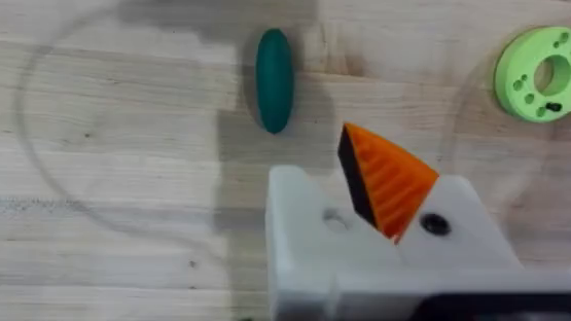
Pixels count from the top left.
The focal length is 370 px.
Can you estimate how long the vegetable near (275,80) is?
8.9 centimetres
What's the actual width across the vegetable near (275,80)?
3.4 centimetres
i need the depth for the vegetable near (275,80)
31.6 centimetres
